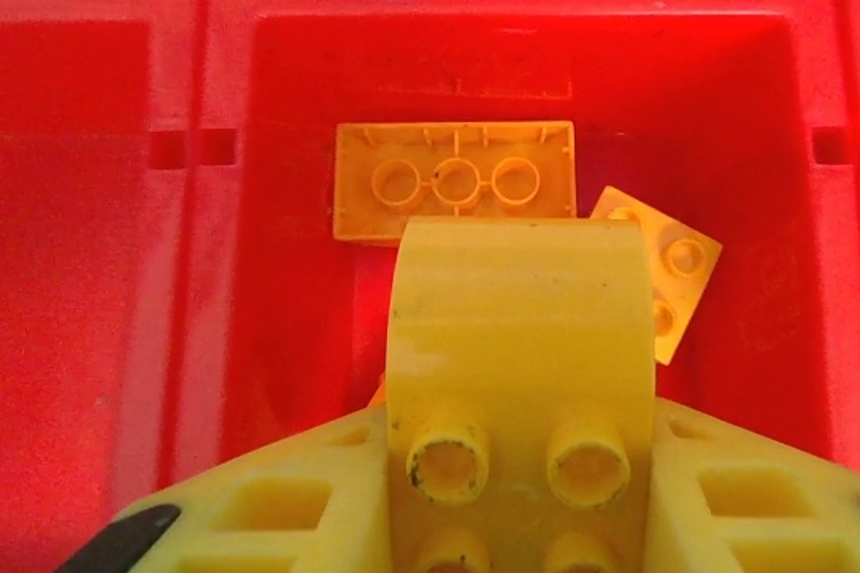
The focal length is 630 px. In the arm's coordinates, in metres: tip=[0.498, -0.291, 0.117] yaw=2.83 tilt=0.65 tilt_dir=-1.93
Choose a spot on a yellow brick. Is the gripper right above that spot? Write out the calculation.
Yellow brick: pixel (521, 318)
Going straight down, the gripper lands at: (518, 436)
Error right in the image: about 0.000 m
Error up in the image: about 0.017 m
Image right, in the arm's axes = (cos(yaw), sin(yaw)) = (cos(2.83), sin(2.83)) = (-0.952, 0.307)
Image up, in the arm's axes = (-sin(yaw), cos(yaw)) = (-0.307, -0.952)
Move = error right * image right + error up * image up = 0.000 * (-0.952, 0.307) + 0.017 * (-0.307, -0.952) = (-0.005, -0.016) m
New position = tip + move = (0.498, -0.291) + (-0.005, -0.016) = (0.493, -0.307) m
Distance to move = sqrt((-0.005)^2 + (-0.016)^2) = 0.017 m
Lined up (within 0.02 m)? 0.017 < 0.02, so yes
